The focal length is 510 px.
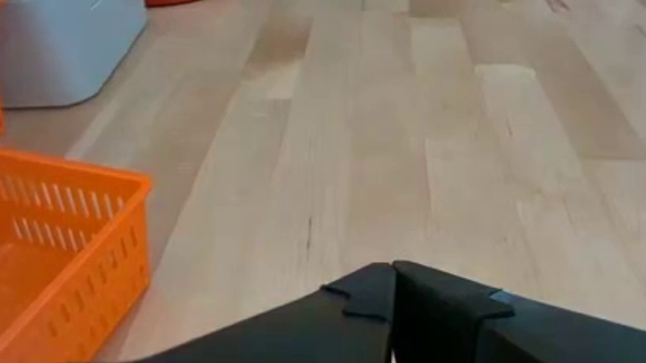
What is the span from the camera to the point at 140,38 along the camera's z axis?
1.616ft

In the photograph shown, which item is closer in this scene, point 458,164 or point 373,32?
point 458,164

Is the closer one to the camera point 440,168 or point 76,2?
point 440,168

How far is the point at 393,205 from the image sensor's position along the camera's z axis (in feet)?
0.950

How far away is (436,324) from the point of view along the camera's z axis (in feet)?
0.252

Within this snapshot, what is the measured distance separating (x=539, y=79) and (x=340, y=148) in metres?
0.183

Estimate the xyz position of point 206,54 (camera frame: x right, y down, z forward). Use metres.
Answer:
(-0.103, -0.113, 0.460)

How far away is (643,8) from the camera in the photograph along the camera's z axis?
0.508 m

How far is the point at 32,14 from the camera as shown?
349mm

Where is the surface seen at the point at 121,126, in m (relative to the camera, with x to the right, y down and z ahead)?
(-0.143, -0.039, 0.370)

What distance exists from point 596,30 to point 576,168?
0.231 m

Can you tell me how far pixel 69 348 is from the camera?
200 mm

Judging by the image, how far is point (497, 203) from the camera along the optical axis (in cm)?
28.6

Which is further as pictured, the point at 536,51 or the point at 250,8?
the point at 250,8

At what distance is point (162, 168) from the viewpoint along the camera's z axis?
328 millimetres

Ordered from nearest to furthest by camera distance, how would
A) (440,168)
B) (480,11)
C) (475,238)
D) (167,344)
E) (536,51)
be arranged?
1. (167,344)
2. (475,238)
3. (440,168)
4. (536,51)
5. (480,11)

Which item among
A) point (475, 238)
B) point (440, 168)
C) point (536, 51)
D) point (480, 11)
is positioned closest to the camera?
point (475, 238)

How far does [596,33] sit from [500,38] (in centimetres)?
9.2

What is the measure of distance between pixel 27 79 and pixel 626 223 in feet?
1.331

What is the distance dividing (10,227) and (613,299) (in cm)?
30.5

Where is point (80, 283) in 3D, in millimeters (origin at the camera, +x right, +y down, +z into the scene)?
(-93, 39, 198)

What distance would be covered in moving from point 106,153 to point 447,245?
0.757ft

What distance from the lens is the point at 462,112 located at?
365 millimetres
